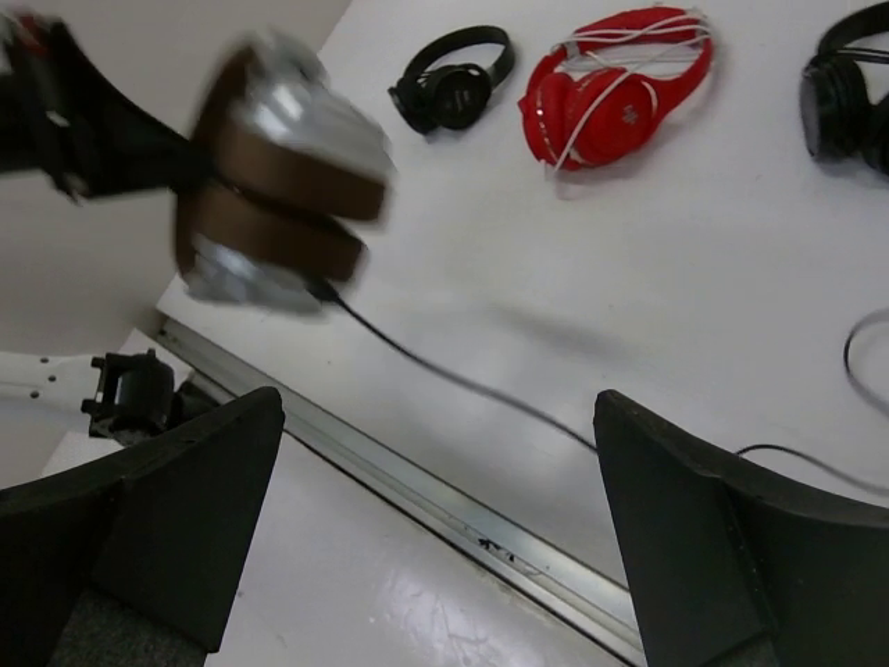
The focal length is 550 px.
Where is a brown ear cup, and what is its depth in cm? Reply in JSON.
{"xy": [303, 242], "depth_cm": 24.0}
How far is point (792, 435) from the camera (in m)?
0.364
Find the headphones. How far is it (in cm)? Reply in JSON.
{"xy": [449, 96], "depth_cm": 61.6}
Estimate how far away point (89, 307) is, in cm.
76.4
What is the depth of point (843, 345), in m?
0.371
